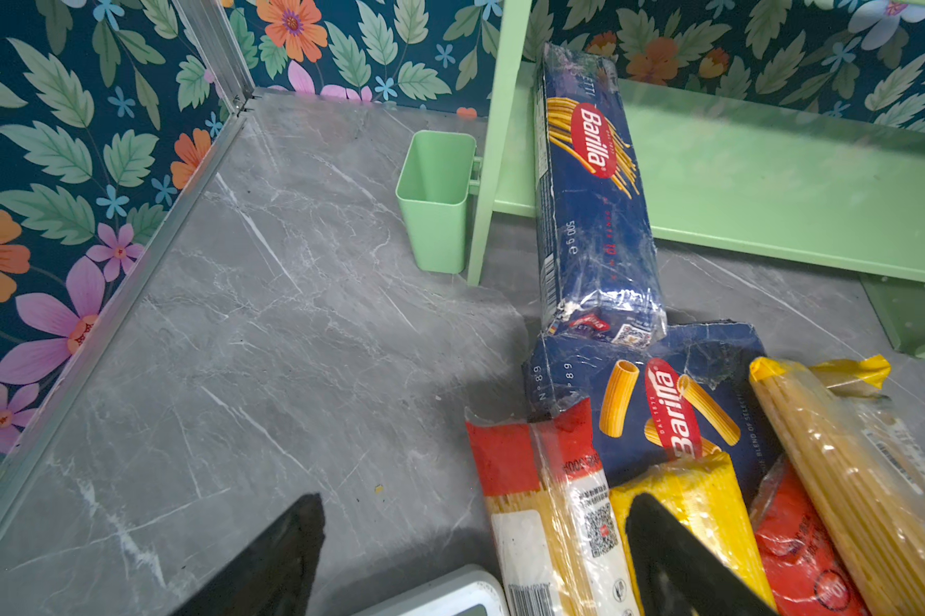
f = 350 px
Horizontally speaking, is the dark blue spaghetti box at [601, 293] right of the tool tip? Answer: yes
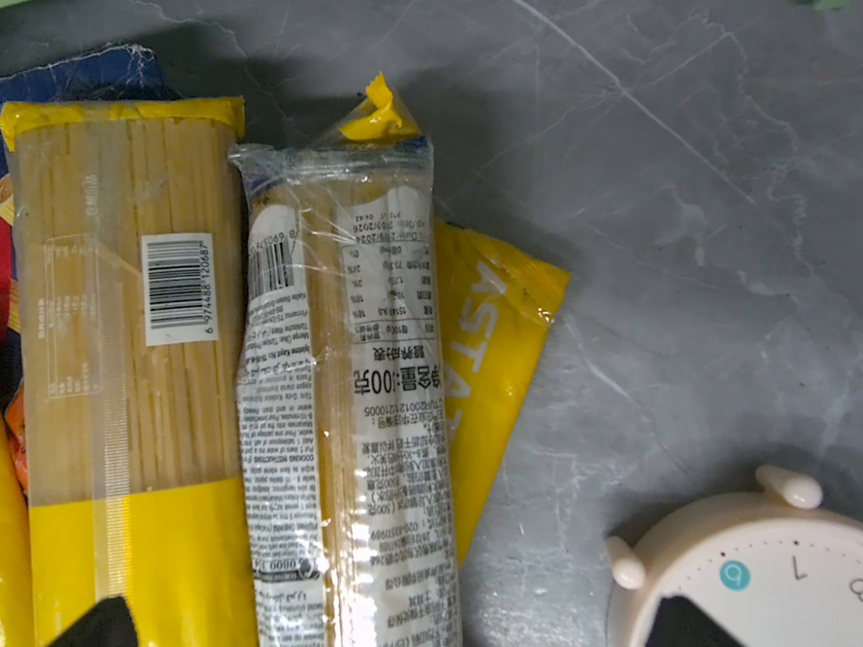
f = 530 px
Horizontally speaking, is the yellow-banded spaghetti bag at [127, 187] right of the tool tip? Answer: no
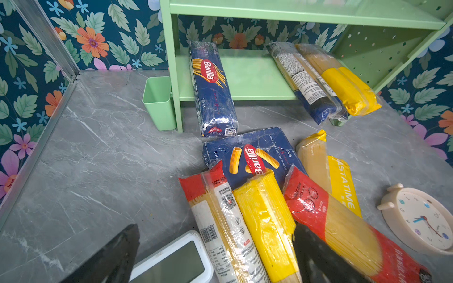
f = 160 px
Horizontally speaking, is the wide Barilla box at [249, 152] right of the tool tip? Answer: yes
